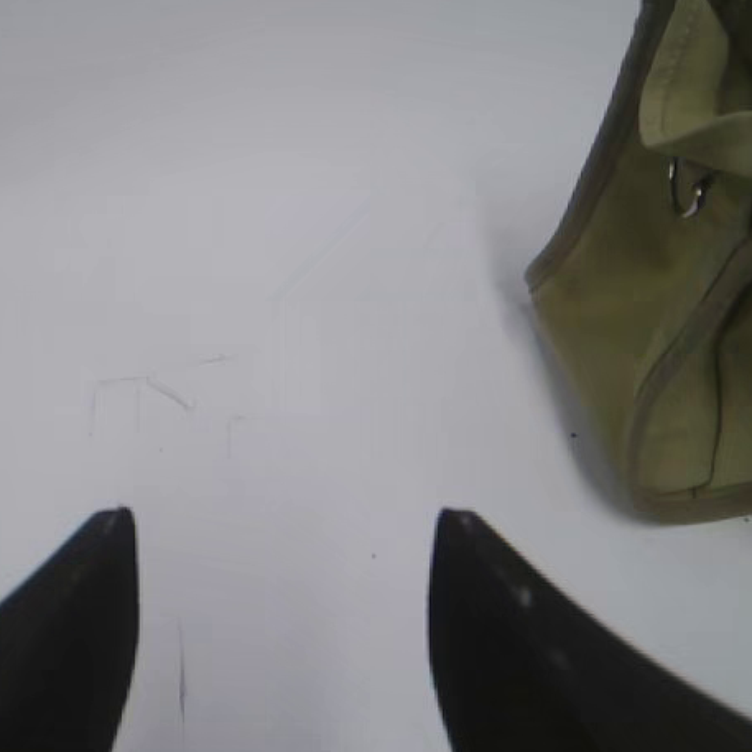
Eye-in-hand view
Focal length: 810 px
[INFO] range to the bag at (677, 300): 32 centimetres
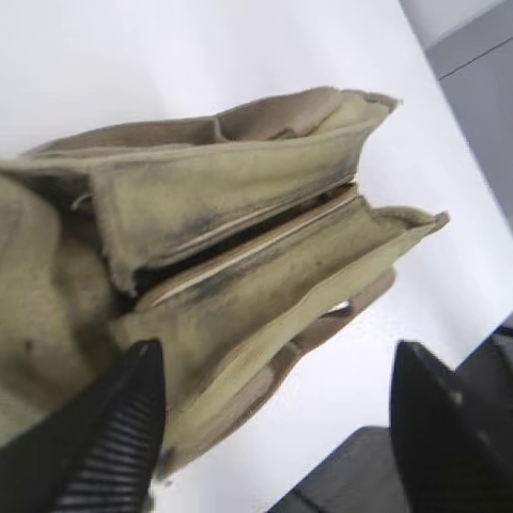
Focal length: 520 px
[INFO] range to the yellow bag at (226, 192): 19 centimetres
